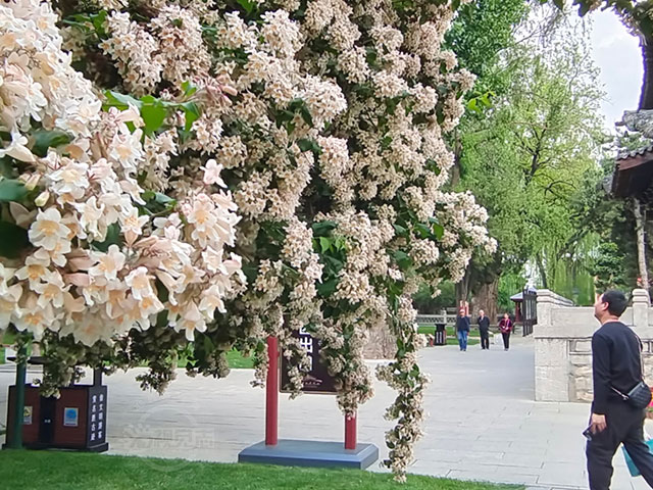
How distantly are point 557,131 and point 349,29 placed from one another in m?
31.7

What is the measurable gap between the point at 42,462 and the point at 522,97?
26.5 meters

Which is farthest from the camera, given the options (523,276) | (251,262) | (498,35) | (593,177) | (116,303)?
(523,276)

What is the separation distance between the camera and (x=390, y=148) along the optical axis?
12.9ft

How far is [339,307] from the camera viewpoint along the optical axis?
3.76 meters

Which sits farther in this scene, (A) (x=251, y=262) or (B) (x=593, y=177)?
(B) (x=593, y=177)

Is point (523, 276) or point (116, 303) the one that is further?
point (523, 276)

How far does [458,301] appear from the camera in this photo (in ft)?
128

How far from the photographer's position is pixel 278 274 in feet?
9.98

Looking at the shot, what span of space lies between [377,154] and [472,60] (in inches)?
594

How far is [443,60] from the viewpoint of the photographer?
4450mm

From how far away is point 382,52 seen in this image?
3.93 m

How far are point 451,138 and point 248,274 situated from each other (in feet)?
36.5

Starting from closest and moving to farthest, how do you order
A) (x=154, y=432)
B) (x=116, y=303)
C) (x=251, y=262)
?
1. (x=116, y=303)
2. (x=251, y=262)
3. (x=154, y=432)

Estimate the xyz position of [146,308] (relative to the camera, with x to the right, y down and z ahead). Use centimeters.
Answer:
(-33, 12, 149)

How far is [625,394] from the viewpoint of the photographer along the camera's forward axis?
6.19 m

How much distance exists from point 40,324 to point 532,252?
111 ft

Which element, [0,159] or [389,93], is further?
[389,93]

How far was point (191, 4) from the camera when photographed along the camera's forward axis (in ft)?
10.2

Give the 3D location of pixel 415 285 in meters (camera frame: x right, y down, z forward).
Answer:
(0.51, 0.23, 4.57)

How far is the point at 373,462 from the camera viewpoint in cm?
850

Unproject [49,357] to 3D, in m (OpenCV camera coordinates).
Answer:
(-1.20, 0.49, 3.48)

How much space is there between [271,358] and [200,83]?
6.34m
